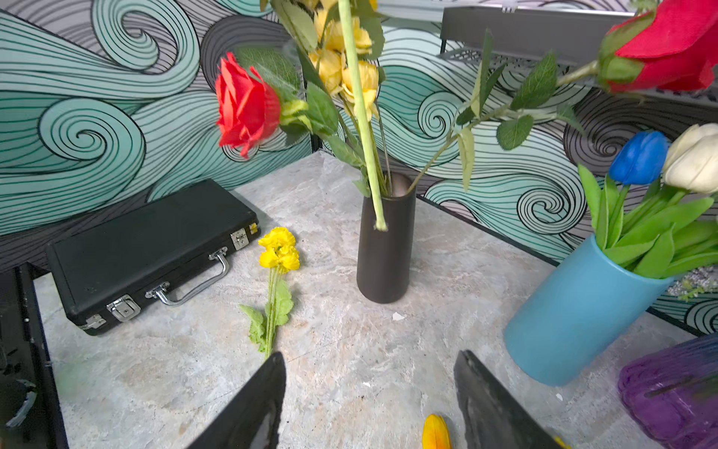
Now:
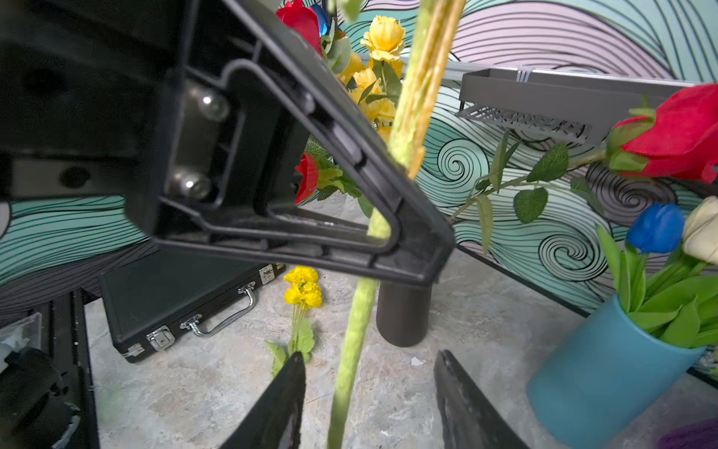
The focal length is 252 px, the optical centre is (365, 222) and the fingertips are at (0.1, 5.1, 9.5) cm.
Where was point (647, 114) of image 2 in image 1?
[646, 11]
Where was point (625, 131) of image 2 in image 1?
[620, 33]
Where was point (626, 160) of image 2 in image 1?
[620, 65]
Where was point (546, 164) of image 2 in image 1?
[532, 83]
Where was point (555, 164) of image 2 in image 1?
[542, 84]
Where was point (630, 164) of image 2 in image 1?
[625, 70]
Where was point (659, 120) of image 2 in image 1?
[659, 15]
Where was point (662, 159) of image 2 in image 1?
[659, 60]
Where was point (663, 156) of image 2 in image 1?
[660, 57]
